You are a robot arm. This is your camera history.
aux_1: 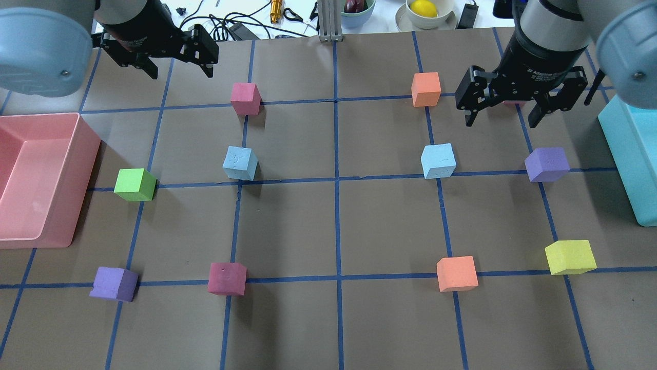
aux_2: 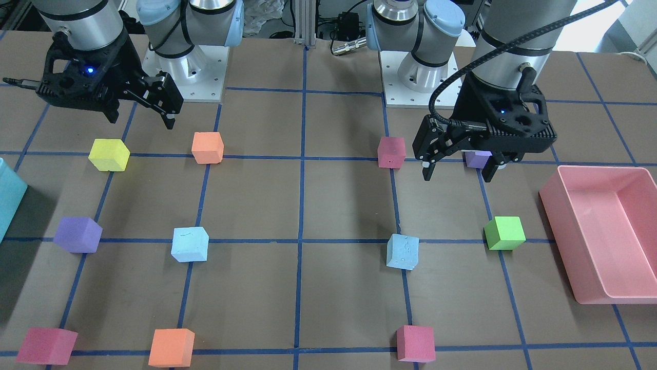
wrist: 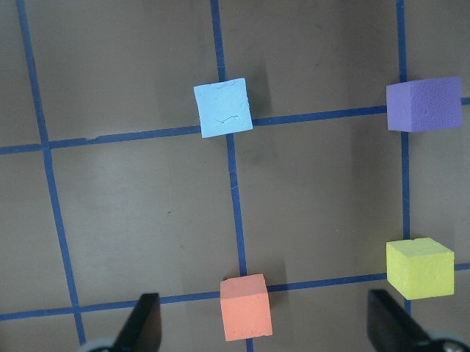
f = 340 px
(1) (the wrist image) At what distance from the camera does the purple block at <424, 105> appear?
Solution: 0.394 m
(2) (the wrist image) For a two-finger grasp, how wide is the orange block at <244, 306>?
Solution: 0.061 m
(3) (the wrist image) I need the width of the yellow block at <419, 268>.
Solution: 0.085 m
